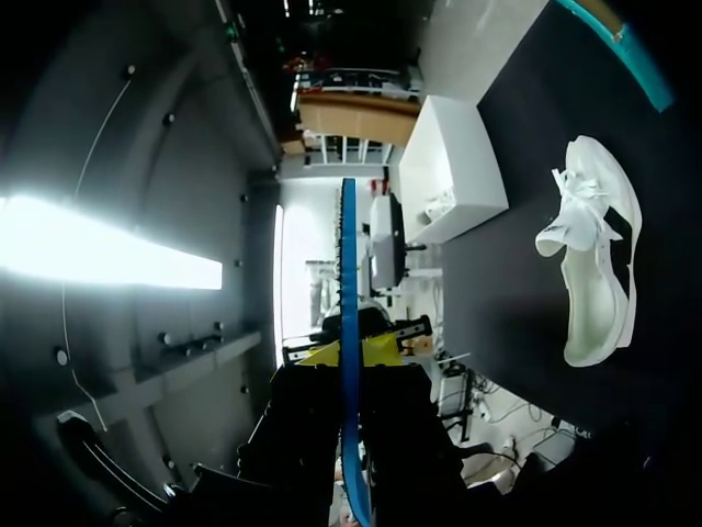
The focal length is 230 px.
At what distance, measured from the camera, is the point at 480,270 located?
53.7 centimetres

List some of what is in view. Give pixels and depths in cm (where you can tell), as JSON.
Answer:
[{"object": "blue underside", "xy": [348, 276]}, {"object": "white shoe", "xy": [598, 265]}, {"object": "open white shoebox", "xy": [450, 165], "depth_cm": 40.9}]

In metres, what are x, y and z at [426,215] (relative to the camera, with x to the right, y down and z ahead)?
(0.240, -0.136, 0.712)

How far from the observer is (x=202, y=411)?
2.477 m

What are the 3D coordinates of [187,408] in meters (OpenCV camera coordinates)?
(-2.337, 2.139, 2.143)

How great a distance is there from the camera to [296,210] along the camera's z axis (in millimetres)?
4849

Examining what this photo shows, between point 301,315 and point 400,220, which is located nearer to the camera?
point 400,220

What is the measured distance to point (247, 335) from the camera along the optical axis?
3.978m

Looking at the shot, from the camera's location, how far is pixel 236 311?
4.138 meters

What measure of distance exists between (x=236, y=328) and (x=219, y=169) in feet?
9.980

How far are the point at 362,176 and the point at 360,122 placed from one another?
1929 mm

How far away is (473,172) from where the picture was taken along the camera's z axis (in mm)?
411

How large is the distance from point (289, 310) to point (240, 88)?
432.0cm

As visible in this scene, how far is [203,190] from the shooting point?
9.979ft

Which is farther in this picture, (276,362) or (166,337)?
(276,362)

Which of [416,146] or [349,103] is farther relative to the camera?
[349,103]

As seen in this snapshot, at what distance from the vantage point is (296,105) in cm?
375.2

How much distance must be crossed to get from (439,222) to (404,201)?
29.8cm
